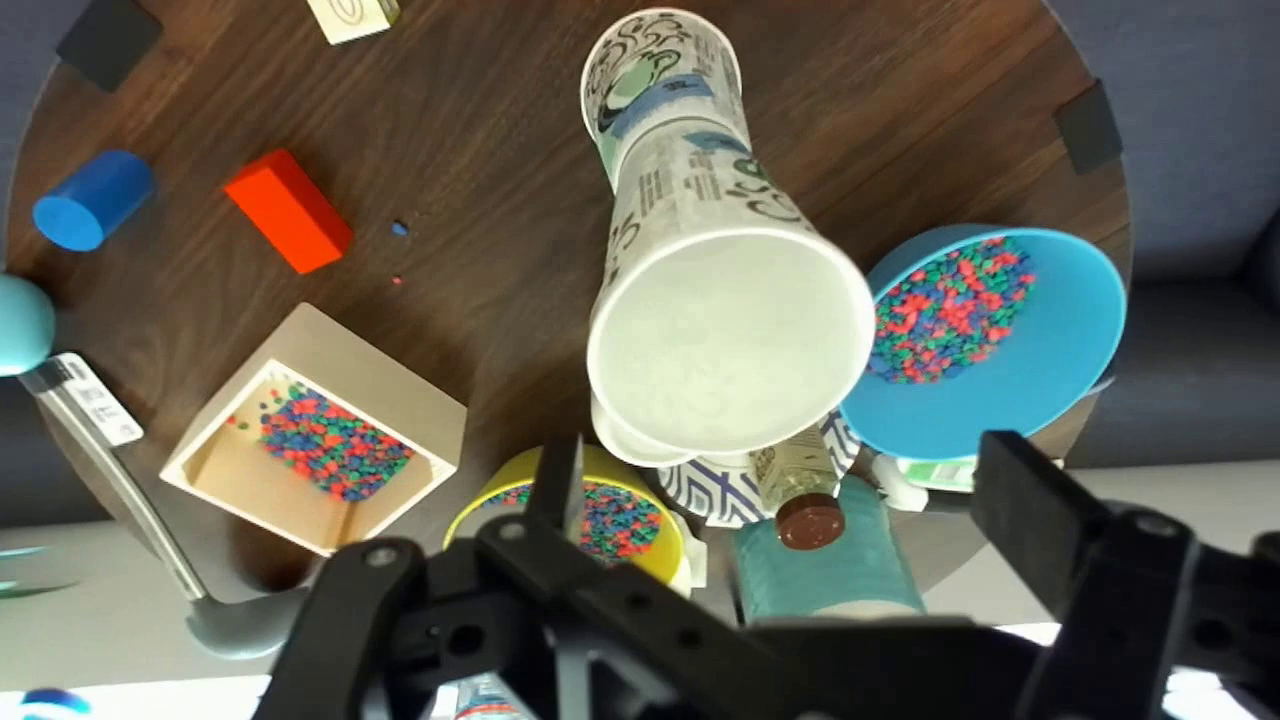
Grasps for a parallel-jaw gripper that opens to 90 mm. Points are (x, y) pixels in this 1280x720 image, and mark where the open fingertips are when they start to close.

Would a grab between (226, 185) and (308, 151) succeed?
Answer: Yes

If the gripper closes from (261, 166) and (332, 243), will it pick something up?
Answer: No

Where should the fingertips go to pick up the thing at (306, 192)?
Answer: [[230, 148], [353, 257]]

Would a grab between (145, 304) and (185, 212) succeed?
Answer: No

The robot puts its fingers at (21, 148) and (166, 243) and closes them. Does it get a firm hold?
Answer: Yes

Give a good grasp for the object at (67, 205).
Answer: [[23, 196], [162, 194]]

